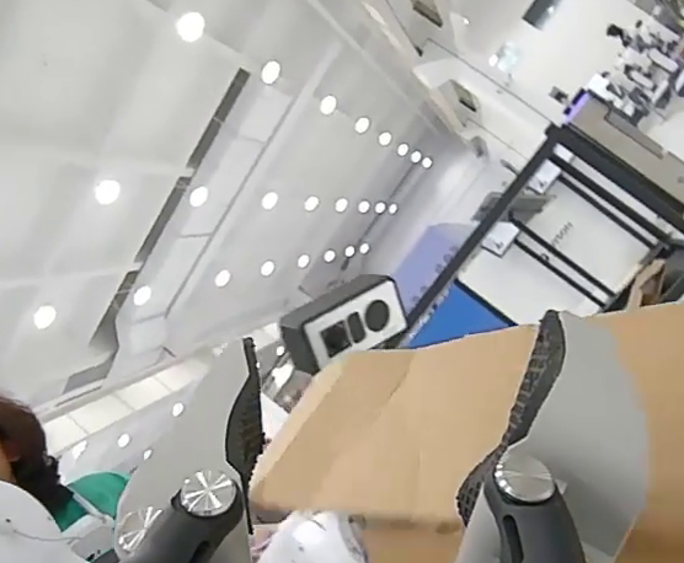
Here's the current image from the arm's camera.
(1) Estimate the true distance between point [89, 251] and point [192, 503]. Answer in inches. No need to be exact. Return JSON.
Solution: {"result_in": 202}
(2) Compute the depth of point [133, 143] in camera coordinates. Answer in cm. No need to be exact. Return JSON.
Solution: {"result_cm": 461}
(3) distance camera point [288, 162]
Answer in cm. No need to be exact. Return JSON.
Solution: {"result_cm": 605}
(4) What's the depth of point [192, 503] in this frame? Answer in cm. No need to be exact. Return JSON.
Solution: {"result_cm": 8}
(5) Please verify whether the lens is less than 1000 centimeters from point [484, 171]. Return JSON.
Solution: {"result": true}
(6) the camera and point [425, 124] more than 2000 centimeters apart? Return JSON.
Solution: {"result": false}
